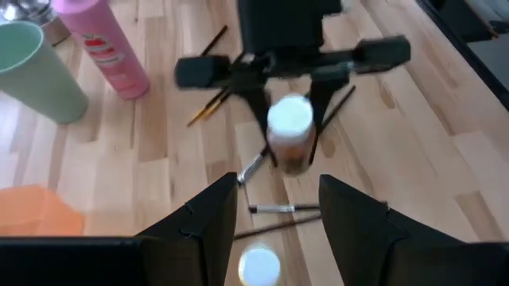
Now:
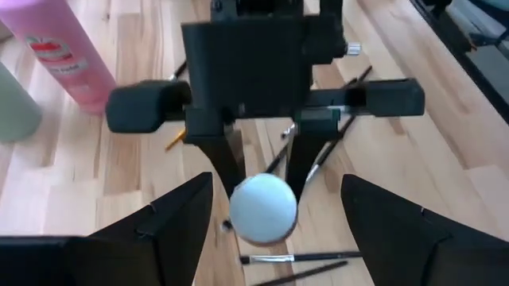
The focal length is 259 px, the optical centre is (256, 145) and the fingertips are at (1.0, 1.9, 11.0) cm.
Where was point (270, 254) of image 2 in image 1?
[274, 204]
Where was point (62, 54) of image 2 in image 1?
[106, 48]
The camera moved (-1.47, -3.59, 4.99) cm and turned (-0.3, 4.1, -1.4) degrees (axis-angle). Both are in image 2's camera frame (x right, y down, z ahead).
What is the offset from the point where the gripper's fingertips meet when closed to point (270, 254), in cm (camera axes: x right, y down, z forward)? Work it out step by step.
In image 1: (274, 204)
Lens distortion: small
Corrected for the turn = (274, 204) rotated by (0.3, -4.1, 1.4) degrees = (254, 203)
Parallax in y = 203 - 254 = -51 px
Pixels from centre = 203 - 145 = 58 px
Depth = (focal length × move down - pixels from centre × move ahead) / parallax = (259 × (-3.59) - 58 × 4.99) / (-51) = (-929.81 - 289.42) / (-51) = -1219.23 / (-51) = 23.9 cm
Right of the camera = (x - centre x) × depth / focal length = (270 - 256) × 23.9 / 259 = 1.3 cm
Down from the camera = (y - centre y) × depth / focal length = (254 - 145) × 23.9 / 259 = 10.1 cm
From the fingertips = (right, down, depth) - fingertips = (1.3, 10.1, 23.9) - (1.0, 1.9, 11.0) = (0.3, 8.2, 12.9) cm
Would closing now pinch that exact spot? no
